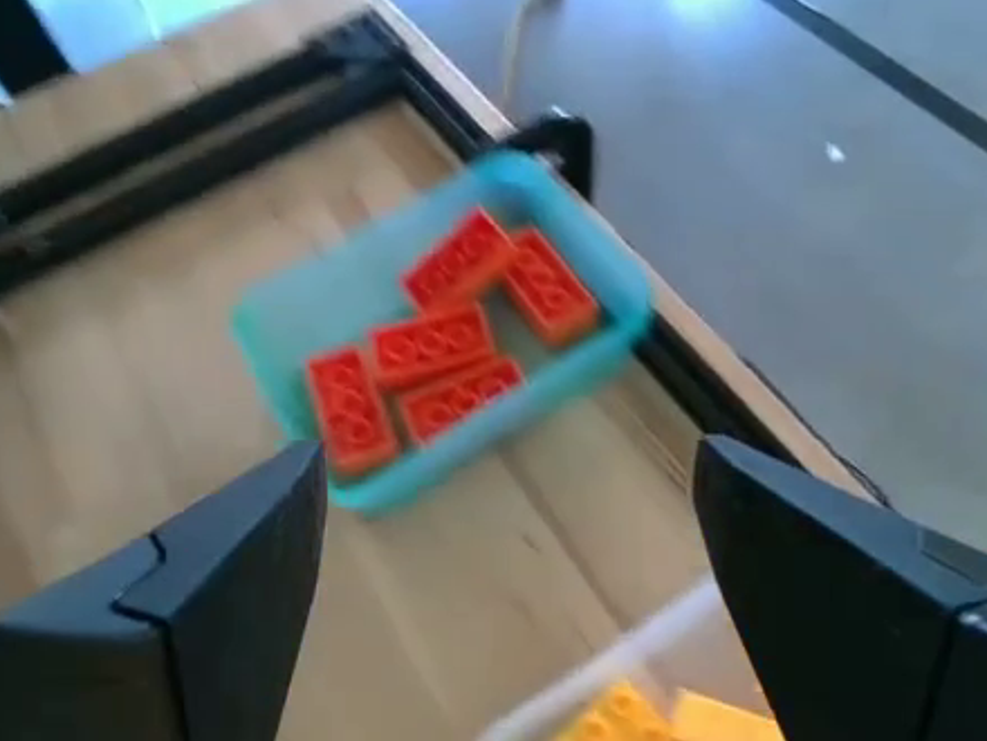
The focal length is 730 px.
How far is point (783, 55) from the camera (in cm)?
170.4
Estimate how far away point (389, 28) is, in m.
0.533
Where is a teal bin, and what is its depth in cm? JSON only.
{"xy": [308, 310], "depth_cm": 39.7}
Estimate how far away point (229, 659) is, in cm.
7.2
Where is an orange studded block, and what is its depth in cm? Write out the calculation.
Pixel: (548, 293)
Endpoints: (520, 308), (569, 269)
Size in pixels = sqrt((569 - 520)^2 + (308 - 269)^2) = 63 px
Physical size ≈ 3.5 cm
Distance = focal length * physical size / size in pixels = 730 * 3.5 / 63 = 40.6 cm
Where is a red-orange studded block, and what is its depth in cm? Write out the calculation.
Pixel: (431, 407)
Endpoints: (406, 425), (508, 359)
Size in pixels = sqrt((508 - 406)^2 + (425 - 359)^2) = 121 px
Physical size ≈ 6.3 cm
Distance = focal length * physical size / size in pixels = 730 * 6.3 / 121 = 38.0 cm
